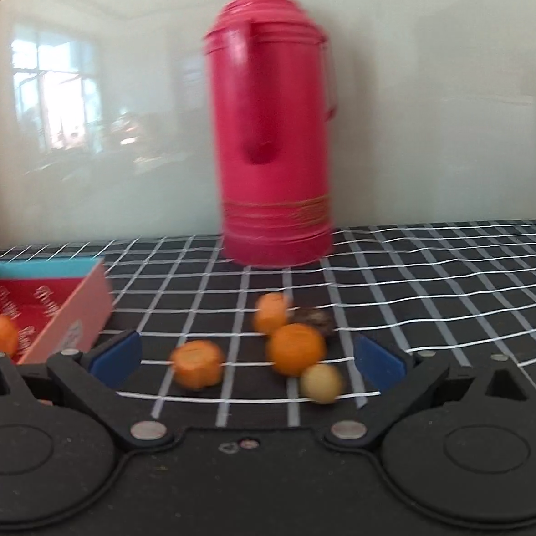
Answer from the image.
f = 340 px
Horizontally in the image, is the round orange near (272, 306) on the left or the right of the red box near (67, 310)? Right.
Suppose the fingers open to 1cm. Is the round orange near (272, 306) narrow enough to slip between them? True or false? False.
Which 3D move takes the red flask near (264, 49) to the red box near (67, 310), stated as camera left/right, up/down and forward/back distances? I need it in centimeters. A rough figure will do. 15cm to the left, 25cm down, 7cm back.
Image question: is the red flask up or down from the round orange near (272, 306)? Up.
